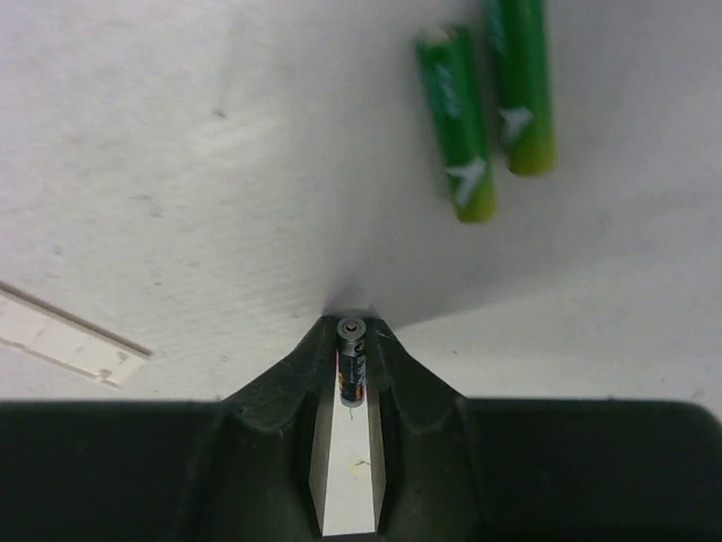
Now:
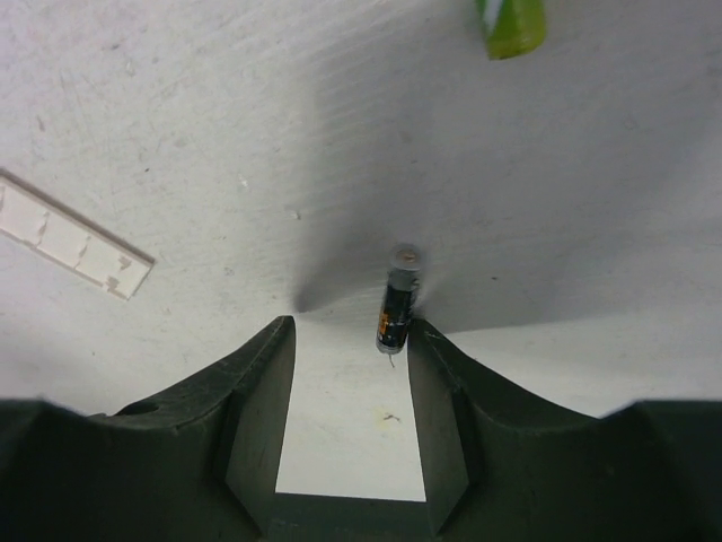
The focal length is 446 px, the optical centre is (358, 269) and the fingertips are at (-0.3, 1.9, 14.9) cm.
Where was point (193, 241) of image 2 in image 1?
[193, 336]
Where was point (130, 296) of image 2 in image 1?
[120, 383]
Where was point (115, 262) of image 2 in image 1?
[111, 356]
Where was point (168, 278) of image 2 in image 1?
[162, 366]
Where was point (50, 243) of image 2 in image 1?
[45, 344]
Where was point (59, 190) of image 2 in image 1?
[64, 300]
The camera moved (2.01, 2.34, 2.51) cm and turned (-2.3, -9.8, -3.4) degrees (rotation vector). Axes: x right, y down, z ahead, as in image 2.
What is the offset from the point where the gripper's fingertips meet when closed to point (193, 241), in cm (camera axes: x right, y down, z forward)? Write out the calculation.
Match in image 1: (193, 336)
Lens distortion: small
With the camera's turn undone = (193, 336) rotated by (2.3, 9.8, 3.4) degrees = (273, 308)
Disparity in x = 273 - 193 = 80 px
Pixels from centre = 273 - 358 = -85 px
Depth = (focal length * move right - pixels from centre * move ahead) / disparity = (446 * 2.01 - (-85) * 2.51) / 80 = (896.46 - (-213.35)) / 80 = 1109.81 / 80 = 13.9 cm
Right of the camera = (x - centre x) * depth / focal length = (193 - 358) * 13.9 / 446 = -5.1 cm
Down from the camera = (y - centre y) * depth / focal length = (241 - 269) * 13.9 / 446 = -0.9 cm
From the fingertips = (right, down, depth) - fingertips = (-5.1, -0.9, 13.9) - (-0.3, 1.9, 14.9) = (-4.8, -2.8, -1.0) cm
Would the fingertips close on that exact spot? no
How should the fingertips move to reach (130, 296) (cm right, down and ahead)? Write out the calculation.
Match in image 1: (120, 383)
Lens distortion: small
With the camera's turn undone = (120, 383) rotated by (2.3, 9.8, 3.4) degrees = (207, 346)
Disparity in x = 207 - 130 = 77 px
Pixels from centre = 207 - 358 = -151 px
Depth = (focal length * move right - pixels from centre * move ahead) / disparity = (446 * 2.01 - (-151) * 2.51) / 77 = (896.46 - (-379.01)) / 77 = 1275.47 / 77 = 16.6 cm
Right of the camera = (x - centre x) * depth / focal length = (130 - 358) * 16.6 / 446 = -8.5 cm
Down from the camera = (y - centre y) * depth / focal length = (296 - 269) * 16.6 / 446 = 1.0 cm
From the fingertips = (right, down, depth) - fingertips = (-8.5, 1.0, 16.6) - (-0.3, 1.9, 14.9) = (-8.2, -0.9, 1.7) cm
Would the fingertips close on that exact spot? no
